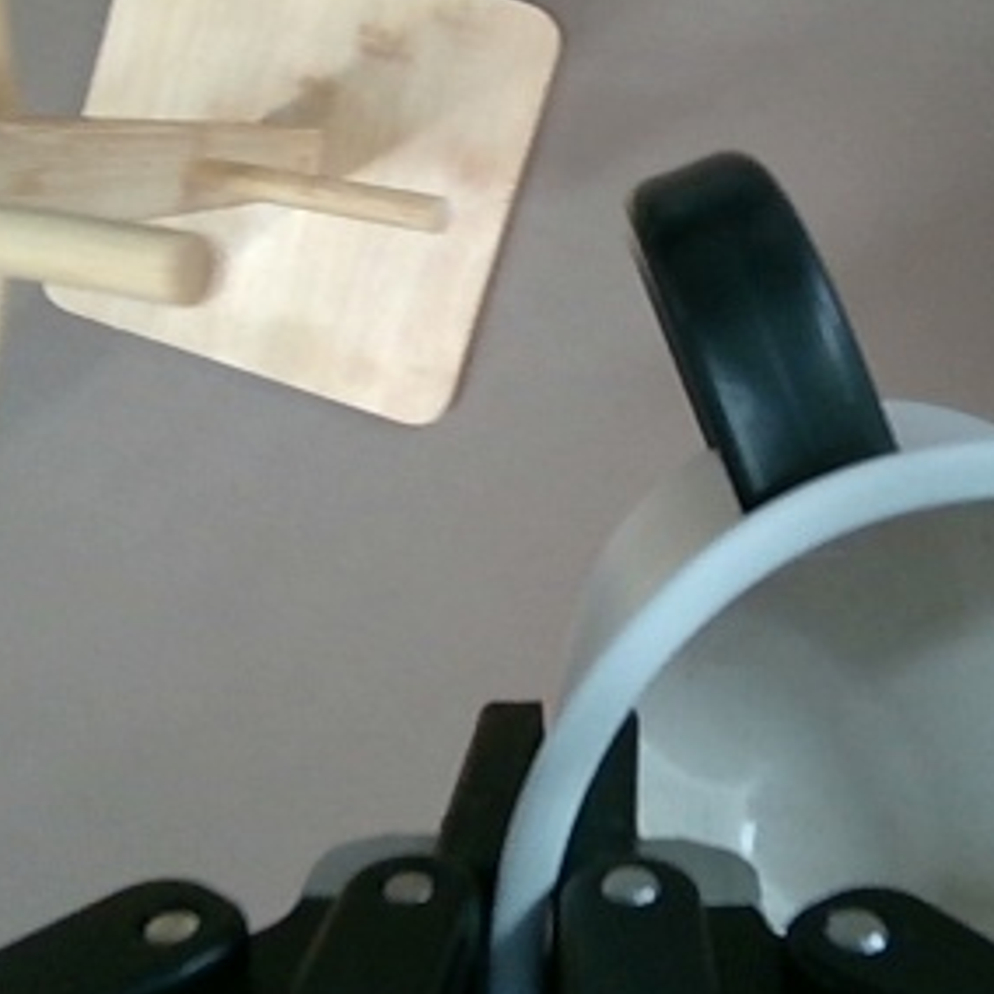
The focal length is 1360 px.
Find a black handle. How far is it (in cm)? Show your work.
Pixel: (764, 327)
Edges: (673, 356), (835, 288)
Size in the image = sqrt((835 - 673)**2 + (356 - 288)**2) = 176 px
Physical size ~ 1.7 cm
Distance from the camera = focal length * physical size / size in the image = 1360 * 1.7 / 176 = 13.1 cm
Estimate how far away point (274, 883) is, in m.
0.54
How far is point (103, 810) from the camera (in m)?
0.54
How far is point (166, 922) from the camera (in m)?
0.11
